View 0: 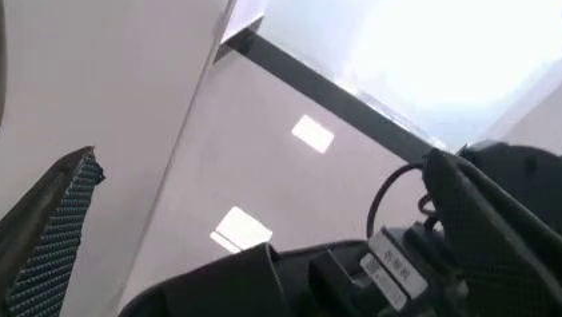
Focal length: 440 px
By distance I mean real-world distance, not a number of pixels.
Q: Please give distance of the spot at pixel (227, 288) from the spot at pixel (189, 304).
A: 2.8 centimetres
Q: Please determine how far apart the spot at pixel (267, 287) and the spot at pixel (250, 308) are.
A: 1.9 centimetres
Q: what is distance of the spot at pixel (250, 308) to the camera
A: 28.7 centimetres
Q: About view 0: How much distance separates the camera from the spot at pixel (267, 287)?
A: 29.6 centimetres
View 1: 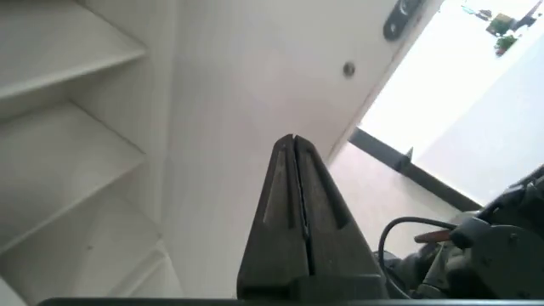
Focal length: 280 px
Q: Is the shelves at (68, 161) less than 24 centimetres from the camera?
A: no
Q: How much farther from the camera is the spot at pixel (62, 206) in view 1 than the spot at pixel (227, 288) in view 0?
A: 17.6 centimetres
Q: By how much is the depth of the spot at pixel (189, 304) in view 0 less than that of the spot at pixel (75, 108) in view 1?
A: 29.5 centimetres
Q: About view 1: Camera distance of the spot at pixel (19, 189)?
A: 46.1 centimetres
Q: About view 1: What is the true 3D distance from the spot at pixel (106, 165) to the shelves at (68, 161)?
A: 6.3 centimetres
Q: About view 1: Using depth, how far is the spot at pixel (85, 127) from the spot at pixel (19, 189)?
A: 16.0 centimetres
